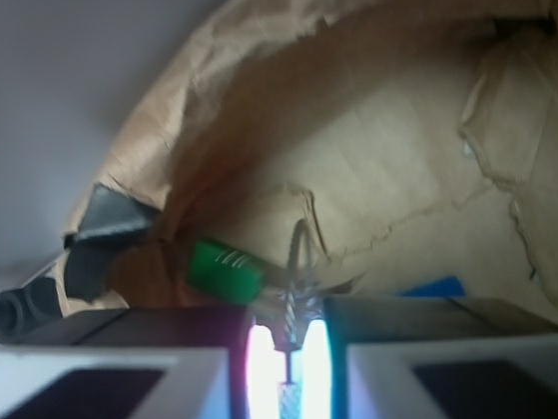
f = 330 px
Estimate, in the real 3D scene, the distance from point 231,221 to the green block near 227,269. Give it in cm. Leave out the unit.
3.2
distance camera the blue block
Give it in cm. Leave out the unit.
18.3
